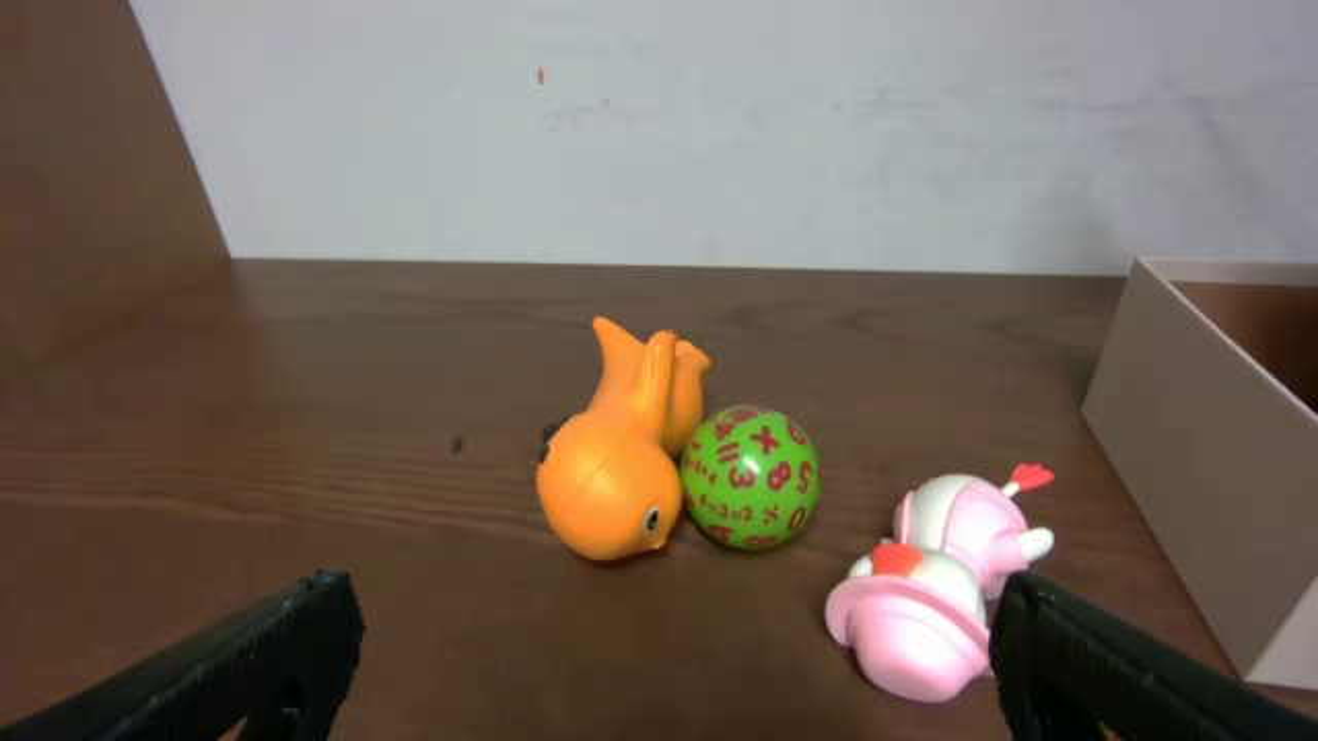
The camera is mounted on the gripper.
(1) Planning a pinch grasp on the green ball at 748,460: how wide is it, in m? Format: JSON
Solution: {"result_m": 0.062}
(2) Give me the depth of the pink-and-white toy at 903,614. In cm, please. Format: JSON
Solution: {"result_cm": 24.4}
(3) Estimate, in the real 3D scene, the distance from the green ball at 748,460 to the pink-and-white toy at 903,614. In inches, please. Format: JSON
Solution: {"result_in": 3.5}
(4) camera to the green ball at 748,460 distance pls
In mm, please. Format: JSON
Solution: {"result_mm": 296}
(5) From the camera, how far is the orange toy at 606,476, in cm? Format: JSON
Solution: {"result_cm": 29.5}
